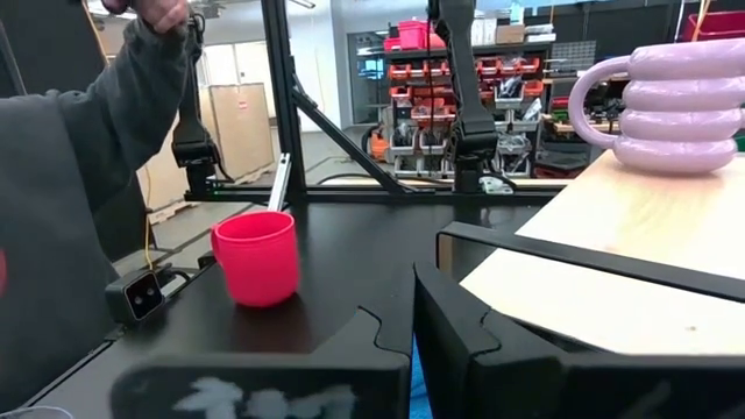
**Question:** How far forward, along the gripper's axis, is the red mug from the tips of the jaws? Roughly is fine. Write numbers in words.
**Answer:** Ten inches

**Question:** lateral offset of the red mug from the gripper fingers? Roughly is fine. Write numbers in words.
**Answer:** Five inches to the left

